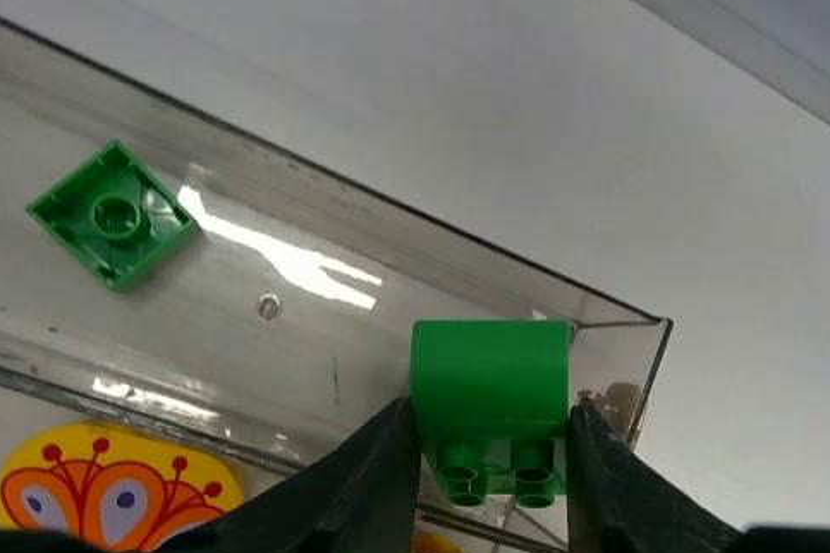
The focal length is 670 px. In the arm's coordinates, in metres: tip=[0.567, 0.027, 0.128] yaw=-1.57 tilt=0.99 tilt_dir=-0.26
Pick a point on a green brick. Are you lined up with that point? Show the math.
Green brick: pixel (112, 213)
Where the gripper would land if lowered vertically: (487, 417)
Offset right in the image ≈ -0.088 m
Offset up in the image ≈ 0.056 m
Image right, in the arm's axes = (cos(yaw), sin(yaw)) = (cos(-1.57), sin(-1.57)) = (0.001, -1.000)
Image up, in the arm's axes = (-sin(yaw), cos(yaw)) = (1.000, 0.001)
Move = offset right × image right + offset up × image up = -0.088 × (0.001, -1.000) + 0.056 × (1.000, 0.001) = (0.056, 0.088) m
Target = tip + move = (0.567, 0.027) + (0.056, 0.088) = (0.623, 0.115) m
Distance to move = √(0.056² + 0.088²) = 0.104 m
Lined up (within 0.02 m)? 0.104 ≥ 0.02, so no
